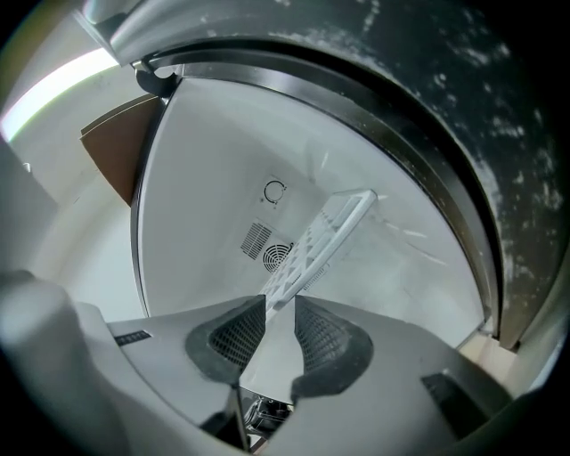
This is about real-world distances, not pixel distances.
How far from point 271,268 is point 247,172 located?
0.21 meters

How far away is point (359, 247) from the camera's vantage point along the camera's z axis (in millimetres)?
240

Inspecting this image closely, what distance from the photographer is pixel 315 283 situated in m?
0.27

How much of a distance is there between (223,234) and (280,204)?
13.9 cm

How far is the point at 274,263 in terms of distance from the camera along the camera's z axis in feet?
0.97

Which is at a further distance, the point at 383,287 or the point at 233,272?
the point at 233,272

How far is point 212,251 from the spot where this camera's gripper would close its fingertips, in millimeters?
220

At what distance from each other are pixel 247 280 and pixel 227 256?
0.08 meters

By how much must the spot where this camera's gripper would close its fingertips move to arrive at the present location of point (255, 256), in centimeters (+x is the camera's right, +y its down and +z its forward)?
(-6.2, 1.3, 20.3)

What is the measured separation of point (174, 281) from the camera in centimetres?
18.3

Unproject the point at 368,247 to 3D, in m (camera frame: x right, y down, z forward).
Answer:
(0.163, 0.035, 0.236)

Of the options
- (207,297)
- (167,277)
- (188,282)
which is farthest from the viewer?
(207,297)

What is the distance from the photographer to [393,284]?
0.22 metres

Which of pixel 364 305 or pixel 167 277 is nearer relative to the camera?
pixel 167 277

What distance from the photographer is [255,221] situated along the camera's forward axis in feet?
0.94

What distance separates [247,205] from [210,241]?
104mm

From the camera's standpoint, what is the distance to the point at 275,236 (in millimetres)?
286

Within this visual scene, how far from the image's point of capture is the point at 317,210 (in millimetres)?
250

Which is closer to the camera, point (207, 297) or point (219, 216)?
point (219, 216)

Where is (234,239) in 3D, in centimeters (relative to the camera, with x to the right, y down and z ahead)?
(-11.7, 2.4, 30.5)

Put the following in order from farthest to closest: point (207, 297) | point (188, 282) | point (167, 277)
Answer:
point (207, 297) > point (188, 282) > point (167, 277)

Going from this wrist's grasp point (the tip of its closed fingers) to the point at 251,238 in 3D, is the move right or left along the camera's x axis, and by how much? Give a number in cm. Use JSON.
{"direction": "left", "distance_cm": 6.7}

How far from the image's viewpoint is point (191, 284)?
24.3 centimetres

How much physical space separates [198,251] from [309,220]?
8.50 inches

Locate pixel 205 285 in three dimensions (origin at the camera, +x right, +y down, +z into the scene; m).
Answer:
(-0.200, 0.143, 0.297)

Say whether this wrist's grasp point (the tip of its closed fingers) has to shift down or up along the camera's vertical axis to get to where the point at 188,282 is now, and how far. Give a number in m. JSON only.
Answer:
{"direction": "down", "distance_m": 0.056}

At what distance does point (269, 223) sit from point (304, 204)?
82mm
